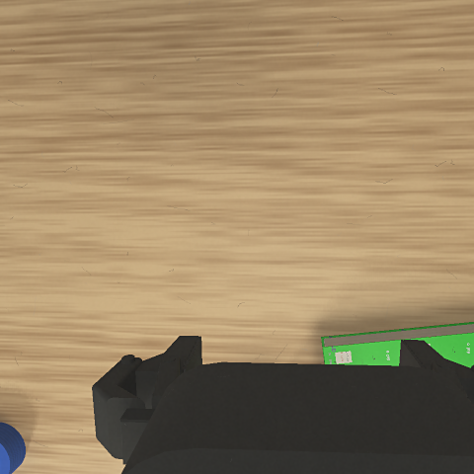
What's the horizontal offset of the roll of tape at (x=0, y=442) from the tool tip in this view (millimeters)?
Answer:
left 257 millimeters
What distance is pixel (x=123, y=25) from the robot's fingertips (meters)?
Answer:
roughly 0.297 meters
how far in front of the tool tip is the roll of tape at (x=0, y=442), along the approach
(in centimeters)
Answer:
roughly 13.3 centimeters
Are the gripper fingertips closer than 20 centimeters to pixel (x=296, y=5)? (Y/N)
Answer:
N
